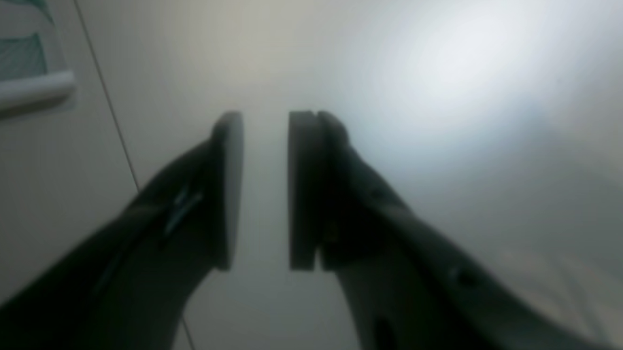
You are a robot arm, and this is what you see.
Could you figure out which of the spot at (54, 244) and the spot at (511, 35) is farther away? the spot at (511, 35)
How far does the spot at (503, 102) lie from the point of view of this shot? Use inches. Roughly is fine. about 12in
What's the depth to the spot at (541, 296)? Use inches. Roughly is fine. about 11in
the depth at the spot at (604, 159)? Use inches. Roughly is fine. about 13in
